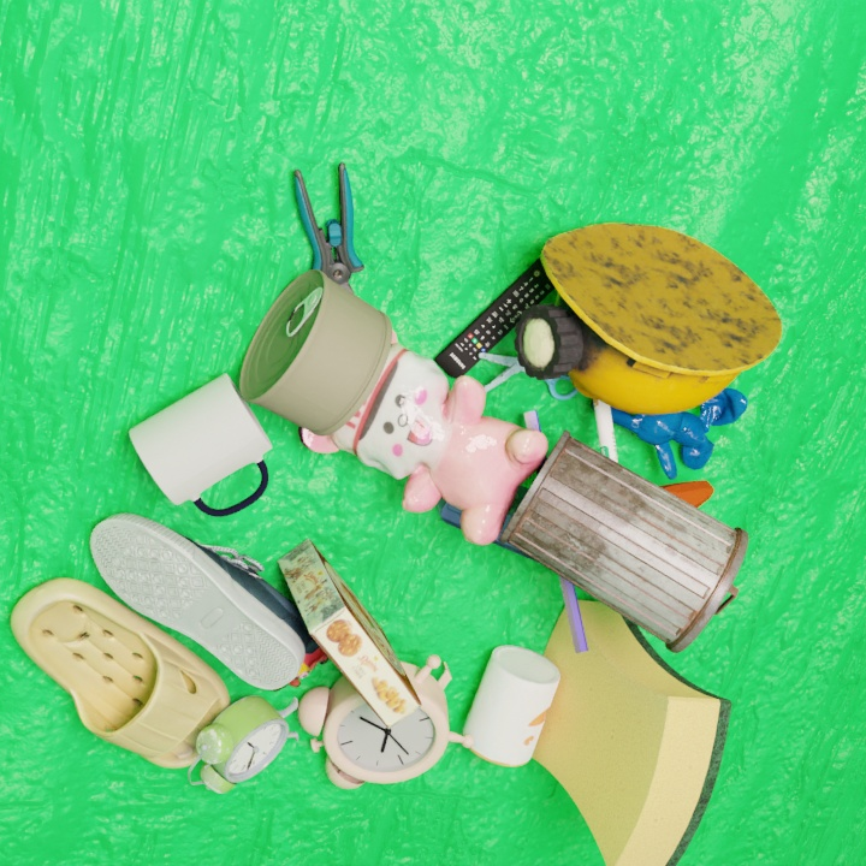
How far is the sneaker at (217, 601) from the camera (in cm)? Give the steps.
Edge pixels: (94, 526), (303, 662)
Physical size across the line of sight ≈ 23.4 cm
Size in pixels = sqrt((303 - 94)^2 + (662 - 526)^2) = 249 px
Focal length ≈ 1100 px
Depth = focal length * physical size / size in pixels = 1100 * 23.4 / 249 = 103.4 cm
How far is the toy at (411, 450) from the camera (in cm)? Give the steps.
Edge pixels: (301, 428), (487, 544)
Physical size across the line of sight ≈ 20.2 cm
Size in pixels = sqrt((487 - 301)^2 + (544 - 428)^2) = 219 px
Depth = focal length * physical size / size in pixels = 1100 * 20.2 / 219 = 101.5 cm
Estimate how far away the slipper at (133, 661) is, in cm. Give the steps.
Edge pixels: (13, 607), (200, 729)
Physical size across the line of sight ≈ 21.1 cm
Size in pixels = sqrt((200 - 13)^2 + (729 - 607)^2) = 223 px
Depth = focal length * physical size / size in pixels = 1100 * 21.1 / 223 = 104.1 cm
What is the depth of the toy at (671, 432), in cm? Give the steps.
Edge pixels: (613, 423), (746, 399)
Physical size across the line of sight ≈ 14.2 cm
Size in pixels = sqrt((746 - 613)^2 + (423 - 399)^2) = 135 px
Depth = focal length * physical size / size in pixels = 1100 * 14.2 / 135 = 115.7 cm
